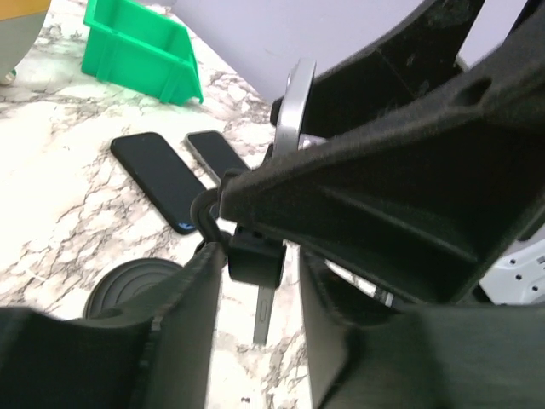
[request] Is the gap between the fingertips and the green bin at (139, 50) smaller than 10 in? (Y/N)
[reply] N.
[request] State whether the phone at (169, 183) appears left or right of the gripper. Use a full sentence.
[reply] Relative to my fingers, the phone at (169, 183) is on my left.
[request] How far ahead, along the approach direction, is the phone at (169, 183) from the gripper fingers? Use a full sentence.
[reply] In the gripper's forward direction, the gap from the tips to the phone at (169, 183) measures 20.7 cm.
